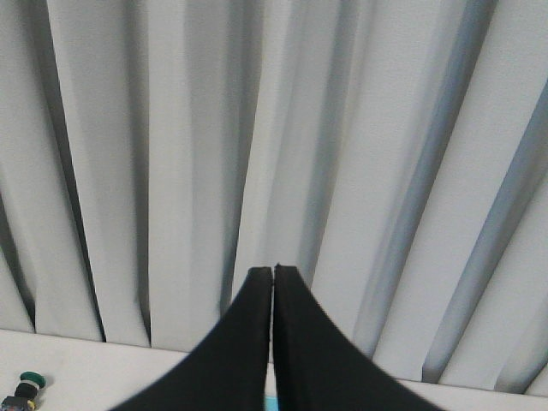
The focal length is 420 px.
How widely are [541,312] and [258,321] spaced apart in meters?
0.65

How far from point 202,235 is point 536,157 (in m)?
0.41

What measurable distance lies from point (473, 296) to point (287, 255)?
27.6 centimetres

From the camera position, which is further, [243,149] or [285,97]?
[243,149]

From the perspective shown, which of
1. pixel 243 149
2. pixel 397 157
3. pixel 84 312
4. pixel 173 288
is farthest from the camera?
pixel 84 312

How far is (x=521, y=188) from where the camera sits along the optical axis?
0.52 metres

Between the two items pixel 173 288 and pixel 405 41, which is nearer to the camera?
pixel 405 41

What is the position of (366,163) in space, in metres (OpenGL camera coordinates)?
(0.112, 0.037, -0.493)

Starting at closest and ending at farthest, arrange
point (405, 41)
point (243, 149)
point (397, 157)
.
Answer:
point (405, 41) < point (397, 157) < point (243, 149)

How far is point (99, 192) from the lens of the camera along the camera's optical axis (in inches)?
21.13

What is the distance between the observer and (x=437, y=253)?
54.7 cm

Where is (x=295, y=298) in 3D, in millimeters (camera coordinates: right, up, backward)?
(5, -23, -93)

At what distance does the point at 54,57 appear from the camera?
485mm

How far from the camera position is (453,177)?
494 mm

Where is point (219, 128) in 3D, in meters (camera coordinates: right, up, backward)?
(-0.061, 0.079, -0.497)

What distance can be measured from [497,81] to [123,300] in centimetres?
57.5

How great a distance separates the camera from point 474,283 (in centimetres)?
60.0

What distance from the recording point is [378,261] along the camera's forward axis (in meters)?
0.58

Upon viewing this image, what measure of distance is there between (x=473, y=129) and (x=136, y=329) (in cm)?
57.4

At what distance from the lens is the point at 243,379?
0.208 ft

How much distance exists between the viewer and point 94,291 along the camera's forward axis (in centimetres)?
67.0

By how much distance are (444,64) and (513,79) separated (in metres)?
0.07

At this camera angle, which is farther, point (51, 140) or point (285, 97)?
point (51, 140)
